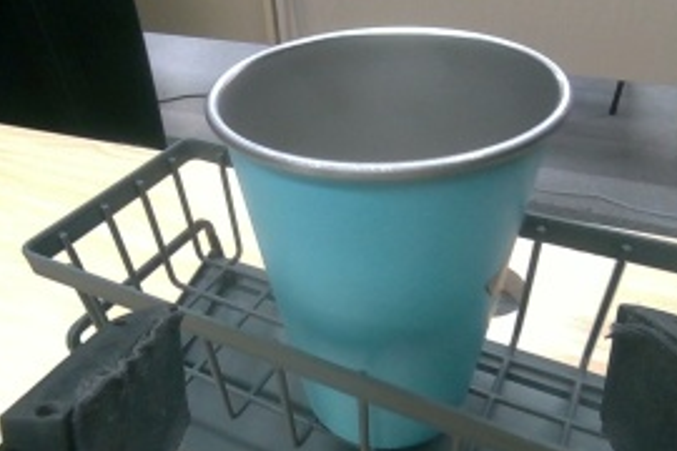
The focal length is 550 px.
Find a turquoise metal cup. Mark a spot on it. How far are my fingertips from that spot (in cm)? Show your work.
Where the fingertips would meet: pixel (385, 337), depth ≈ 11.2 cm
Turquoise metal cup: pixel (389, 231), depth ≈ 11.3 cm
Ahead = object depth − fingertip depth = 11.3 − 11.2 = 0.1 cm
Right of the fingertips ≈ 0.1 cm
Down from the fingertips ≈ -2.2 cm
Distance = √(ahead² + right² + down²) = √(0.1² + 0.1² + (-2.2)²) = 2.2 cm
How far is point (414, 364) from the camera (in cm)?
14.7
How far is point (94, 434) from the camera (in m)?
0.067
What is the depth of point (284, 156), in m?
0.106
